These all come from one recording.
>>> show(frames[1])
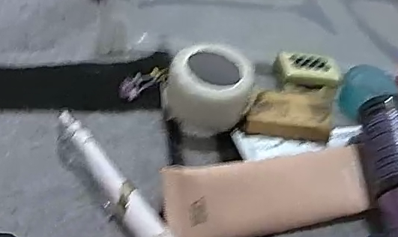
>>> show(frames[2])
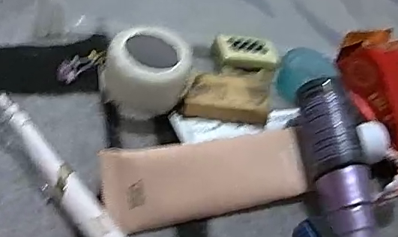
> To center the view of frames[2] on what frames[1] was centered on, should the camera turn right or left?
Left.
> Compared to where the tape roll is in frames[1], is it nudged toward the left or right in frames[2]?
Left.
